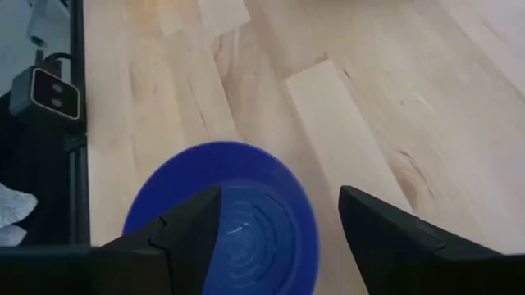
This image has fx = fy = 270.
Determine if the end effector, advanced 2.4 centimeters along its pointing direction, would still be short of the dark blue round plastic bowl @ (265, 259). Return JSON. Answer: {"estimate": true}
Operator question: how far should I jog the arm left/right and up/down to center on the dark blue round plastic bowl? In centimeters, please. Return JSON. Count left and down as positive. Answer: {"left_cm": 0.7, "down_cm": 7.6}
